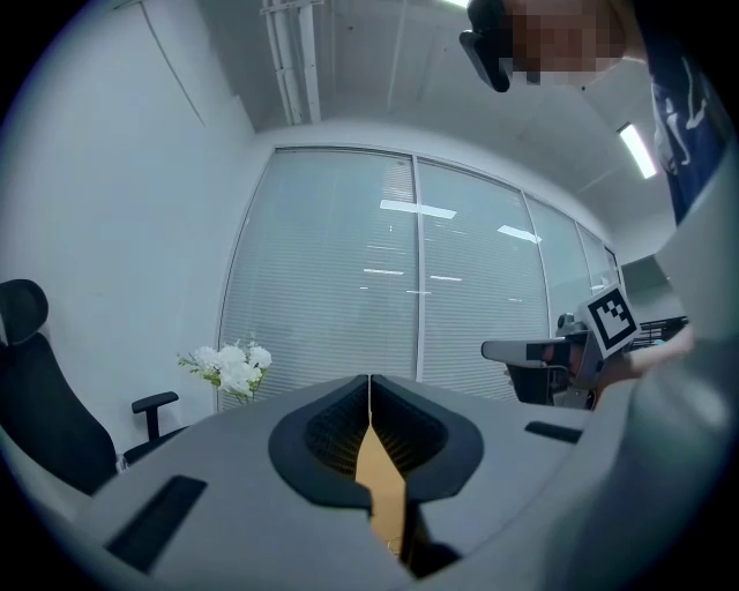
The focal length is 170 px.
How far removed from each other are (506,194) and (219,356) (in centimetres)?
202.8

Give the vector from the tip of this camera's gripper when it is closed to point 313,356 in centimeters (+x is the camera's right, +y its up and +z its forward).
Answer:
(-28.5, -26.2, 72.1)

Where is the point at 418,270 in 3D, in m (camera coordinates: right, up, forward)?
(0.282, 0.131, 0.955)

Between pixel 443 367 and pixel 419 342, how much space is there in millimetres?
203

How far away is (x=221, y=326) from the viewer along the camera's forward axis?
0.810m

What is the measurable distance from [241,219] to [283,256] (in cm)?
41.7

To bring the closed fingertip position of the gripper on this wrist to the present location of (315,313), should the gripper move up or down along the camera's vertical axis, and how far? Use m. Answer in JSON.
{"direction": "down", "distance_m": 0.047}

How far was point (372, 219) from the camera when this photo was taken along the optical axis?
0.999m

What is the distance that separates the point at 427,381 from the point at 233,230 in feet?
4.716

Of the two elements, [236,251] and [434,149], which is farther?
[434,149]

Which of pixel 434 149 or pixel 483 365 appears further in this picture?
pixel 434 149

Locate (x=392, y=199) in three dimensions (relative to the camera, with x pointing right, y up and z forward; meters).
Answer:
(0.152, 0.615, 1.042)

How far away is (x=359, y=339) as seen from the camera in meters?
0.863

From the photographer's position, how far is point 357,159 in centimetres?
109.4

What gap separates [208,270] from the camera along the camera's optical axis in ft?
2.704

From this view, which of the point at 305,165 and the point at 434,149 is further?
the point at 434,149

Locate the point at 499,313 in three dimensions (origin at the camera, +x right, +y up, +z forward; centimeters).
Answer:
(82.6, -12.3, 94.7)

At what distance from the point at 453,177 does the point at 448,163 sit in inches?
5.51

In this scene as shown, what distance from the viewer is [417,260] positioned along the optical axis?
96.8cm

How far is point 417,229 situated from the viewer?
1.008 metres

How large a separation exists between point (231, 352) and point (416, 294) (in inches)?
33.17

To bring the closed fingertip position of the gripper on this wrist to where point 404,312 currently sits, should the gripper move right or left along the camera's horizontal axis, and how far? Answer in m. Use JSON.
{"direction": "right", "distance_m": 0.184}

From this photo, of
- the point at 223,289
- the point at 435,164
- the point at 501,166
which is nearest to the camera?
the point at 223,289

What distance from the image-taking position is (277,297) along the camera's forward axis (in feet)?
2.861

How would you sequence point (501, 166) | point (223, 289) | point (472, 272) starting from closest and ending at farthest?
point (223, 289), point (472, 272), point (501, 166)

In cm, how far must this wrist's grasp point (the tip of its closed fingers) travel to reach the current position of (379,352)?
78.9

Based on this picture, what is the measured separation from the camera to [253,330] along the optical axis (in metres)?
0.828
